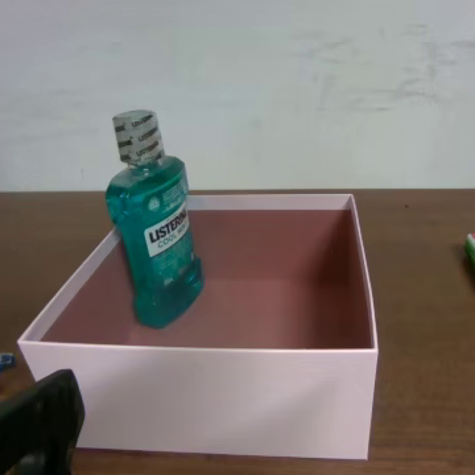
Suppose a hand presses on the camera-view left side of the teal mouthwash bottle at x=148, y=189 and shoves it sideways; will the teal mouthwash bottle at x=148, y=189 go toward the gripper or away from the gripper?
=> toward the gripper
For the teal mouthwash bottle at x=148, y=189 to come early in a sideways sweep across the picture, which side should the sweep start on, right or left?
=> left
